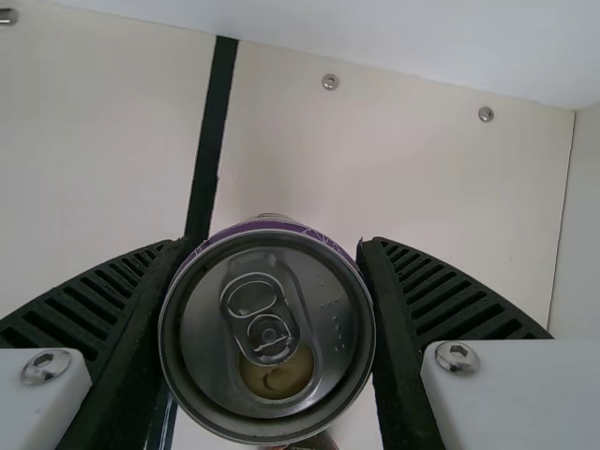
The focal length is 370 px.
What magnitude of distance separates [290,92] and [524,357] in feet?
0.91

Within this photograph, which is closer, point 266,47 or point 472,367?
point 472,367

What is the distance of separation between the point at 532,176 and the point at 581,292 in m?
0.10

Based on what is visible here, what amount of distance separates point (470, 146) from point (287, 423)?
0.966ft

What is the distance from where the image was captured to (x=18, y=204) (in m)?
0.28

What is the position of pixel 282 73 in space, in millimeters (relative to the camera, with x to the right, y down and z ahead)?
(-15, -124, 302)

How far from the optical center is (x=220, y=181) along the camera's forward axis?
294mm

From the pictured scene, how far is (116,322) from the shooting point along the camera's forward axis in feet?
0.26

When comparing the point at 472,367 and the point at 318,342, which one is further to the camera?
the point at 318,342

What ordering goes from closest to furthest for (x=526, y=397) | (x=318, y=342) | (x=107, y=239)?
(x=526, y=397)
(x=318, y=342)
(x=107, y=239)

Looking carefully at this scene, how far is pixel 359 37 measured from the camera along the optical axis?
10.70 inches

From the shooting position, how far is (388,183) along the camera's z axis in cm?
30.8

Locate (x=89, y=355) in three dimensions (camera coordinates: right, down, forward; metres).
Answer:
(-0.043, 0.027, 0.074)

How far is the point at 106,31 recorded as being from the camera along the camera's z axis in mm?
288

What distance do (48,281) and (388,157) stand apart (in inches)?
11.27

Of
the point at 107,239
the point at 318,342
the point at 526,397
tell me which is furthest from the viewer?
the point at 107,239

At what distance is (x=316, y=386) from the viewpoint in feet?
0.31

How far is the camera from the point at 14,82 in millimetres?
281

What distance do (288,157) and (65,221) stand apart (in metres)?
0.18

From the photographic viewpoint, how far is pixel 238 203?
0.29 meters

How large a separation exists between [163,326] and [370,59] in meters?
0.28

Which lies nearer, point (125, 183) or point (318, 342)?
point (318, 342)

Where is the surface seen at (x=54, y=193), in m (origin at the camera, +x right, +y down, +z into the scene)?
(-0.190, -0.024, 0.281)
